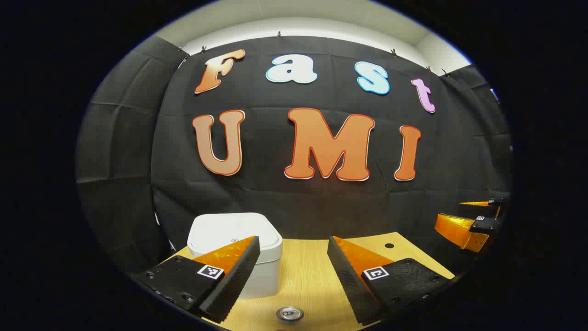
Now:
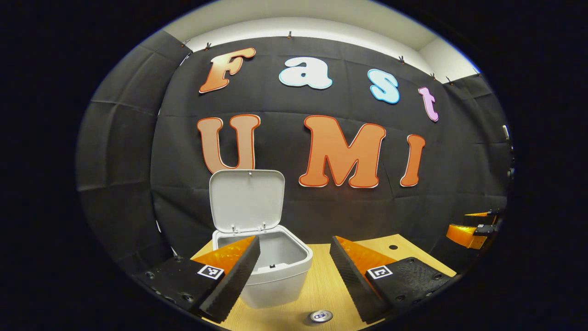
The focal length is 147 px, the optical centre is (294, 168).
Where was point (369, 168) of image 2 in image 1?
[358, 160]
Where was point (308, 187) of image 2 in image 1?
[295, 179]
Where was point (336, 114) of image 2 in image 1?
[321, 106]
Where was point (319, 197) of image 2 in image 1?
[307, 190]
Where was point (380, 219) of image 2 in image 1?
[374, 215]
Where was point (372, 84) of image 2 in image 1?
[359, 76]
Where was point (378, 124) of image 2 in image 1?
[365, 115]
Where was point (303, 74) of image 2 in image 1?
[289, 71]
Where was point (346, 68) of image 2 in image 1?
[332, 62]
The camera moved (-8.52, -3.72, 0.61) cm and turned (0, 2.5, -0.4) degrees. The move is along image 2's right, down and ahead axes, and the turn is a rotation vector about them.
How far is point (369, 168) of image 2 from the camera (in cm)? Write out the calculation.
Same point in image 1: (358, 160)
Lens distortion: too large to triangulate
Depth ~ 58.8 cm
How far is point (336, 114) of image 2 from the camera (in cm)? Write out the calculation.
Same point in image 1: (321, 106)
Lens distortion: too large to triangulate
Depth ~ 56.0 cm
